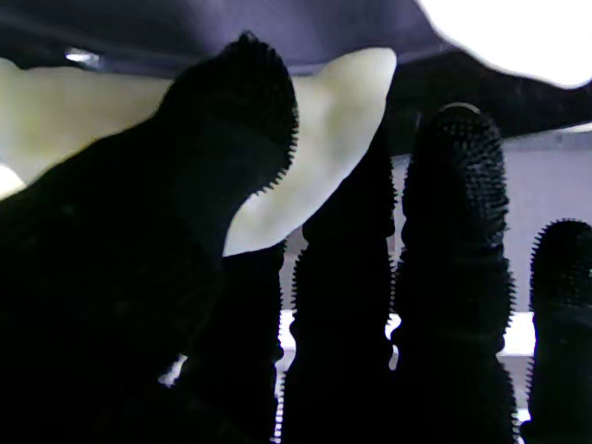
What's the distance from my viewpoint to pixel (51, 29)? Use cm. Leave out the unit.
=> 11.5
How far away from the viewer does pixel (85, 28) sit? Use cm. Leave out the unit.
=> 11.7
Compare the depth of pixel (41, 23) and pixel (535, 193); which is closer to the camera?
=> pixel (41, 23)
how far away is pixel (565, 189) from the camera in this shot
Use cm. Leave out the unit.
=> 32.7
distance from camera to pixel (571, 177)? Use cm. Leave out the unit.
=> 32.8
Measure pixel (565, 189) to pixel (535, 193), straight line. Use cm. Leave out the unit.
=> 2.0
